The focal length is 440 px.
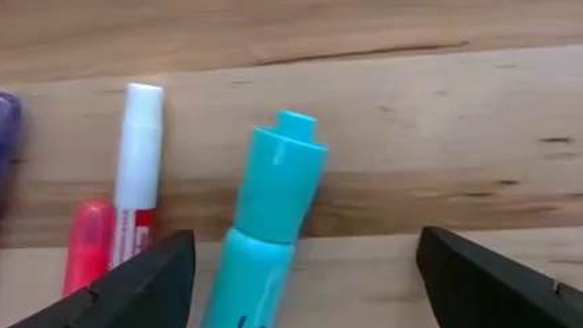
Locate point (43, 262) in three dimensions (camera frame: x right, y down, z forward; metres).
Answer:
(-0.067, 0.027, 0.114)

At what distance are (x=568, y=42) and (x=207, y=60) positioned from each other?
0.291 ft

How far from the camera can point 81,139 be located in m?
0.111

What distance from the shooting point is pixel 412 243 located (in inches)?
4.50

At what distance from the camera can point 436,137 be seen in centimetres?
11.1

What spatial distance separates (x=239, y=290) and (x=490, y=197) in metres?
0.067

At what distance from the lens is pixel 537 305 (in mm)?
68

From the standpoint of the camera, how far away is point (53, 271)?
115mm

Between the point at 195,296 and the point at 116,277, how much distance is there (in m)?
0.042

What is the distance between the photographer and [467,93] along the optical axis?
0.110 m

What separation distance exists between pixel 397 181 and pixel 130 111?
69 mm

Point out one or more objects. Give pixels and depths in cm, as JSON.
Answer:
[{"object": "red-and-white marker", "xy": [132, 184], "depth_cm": 10.6}, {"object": "teal marker", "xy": [262, 292], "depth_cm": 10.1}]

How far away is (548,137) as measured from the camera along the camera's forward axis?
11.1 centimetres

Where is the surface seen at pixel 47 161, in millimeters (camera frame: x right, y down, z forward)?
(-64, -1, 112)

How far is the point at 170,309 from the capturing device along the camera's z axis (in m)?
0.086
